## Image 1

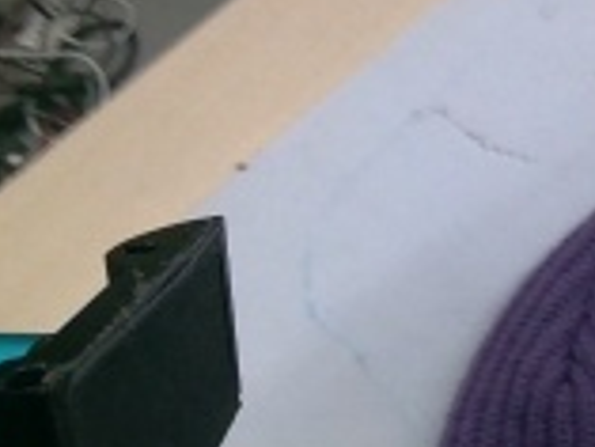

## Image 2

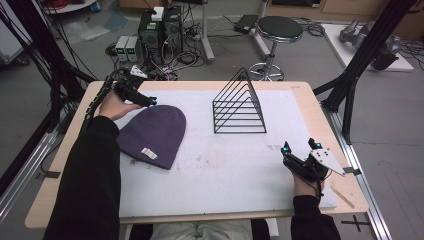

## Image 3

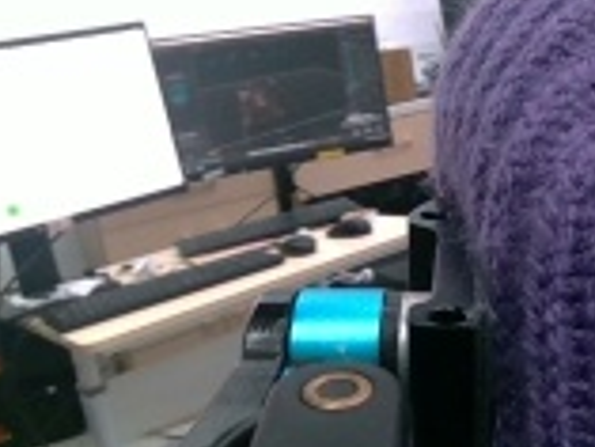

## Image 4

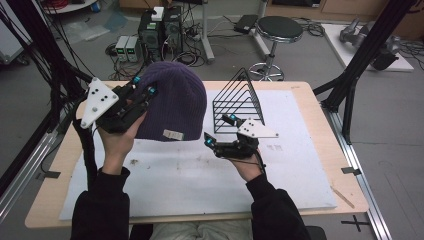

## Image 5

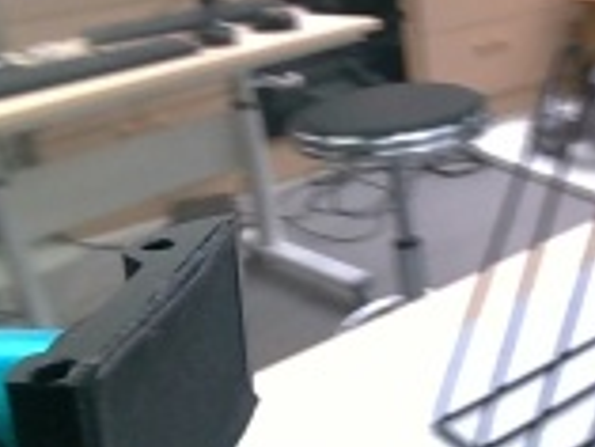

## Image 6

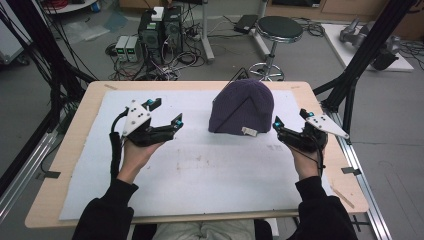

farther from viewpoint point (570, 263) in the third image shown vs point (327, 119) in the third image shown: Point (327, 119) in the third image shown
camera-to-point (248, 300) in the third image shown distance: 60.8 inches
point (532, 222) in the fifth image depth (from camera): 87.5 inches
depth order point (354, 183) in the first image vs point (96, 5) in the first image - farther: Point (96, 5) in the first image
